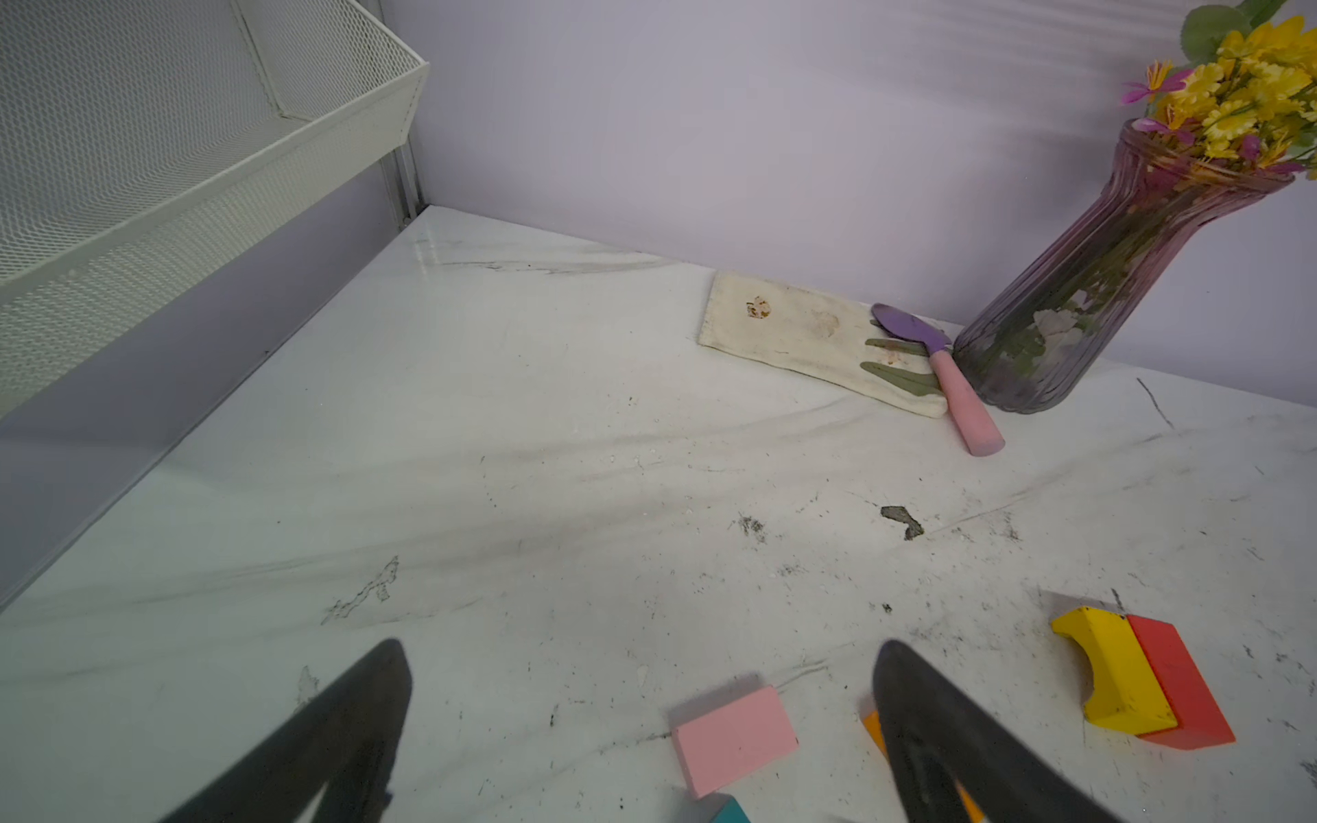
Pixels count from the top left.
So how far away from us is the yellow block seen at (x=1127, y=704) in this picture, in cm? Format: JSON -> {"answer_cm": 26.1}
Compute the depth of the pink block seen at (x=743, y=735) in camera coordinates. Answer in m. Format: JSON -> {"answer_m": 0.241}
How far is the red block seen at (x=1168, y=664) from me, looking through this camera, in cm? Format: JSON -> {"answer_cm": 27.7}
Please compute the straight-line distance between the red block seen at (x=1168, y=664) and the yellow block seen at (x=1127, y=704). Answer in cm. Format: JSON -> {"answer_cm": 4.6}
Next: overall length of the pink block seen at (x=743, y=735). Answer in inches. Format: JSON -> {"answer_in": 2.4}
